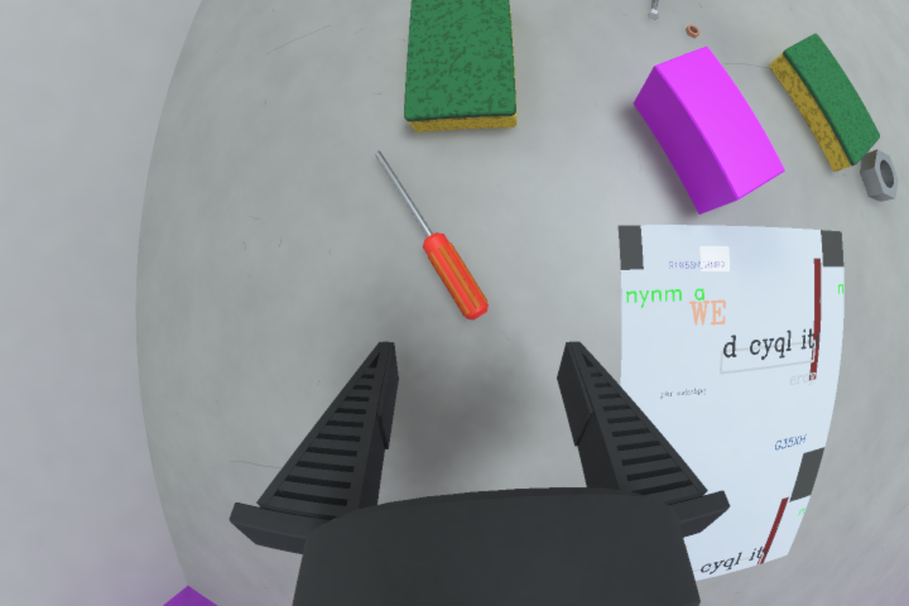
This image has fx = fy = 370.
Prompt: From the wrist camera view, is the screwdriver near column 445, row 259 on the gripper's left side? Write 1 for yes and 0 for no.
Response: 1

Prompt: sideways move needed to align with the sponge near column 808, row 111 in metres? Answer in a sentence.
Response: The left/right gap between the gripper fingers and the sponge near column 808, row 111 measures 0.265m to the right.

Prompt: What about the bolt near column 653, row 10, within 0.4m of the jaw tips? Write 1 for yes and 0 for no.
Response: 1

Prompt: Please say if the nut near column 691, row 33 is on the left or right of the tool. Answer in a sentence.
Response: For alignment with the nut near column 691, row 33, the direction of travel is right.

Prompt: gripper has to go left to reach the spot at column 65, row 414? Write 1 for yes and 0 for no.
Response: 1

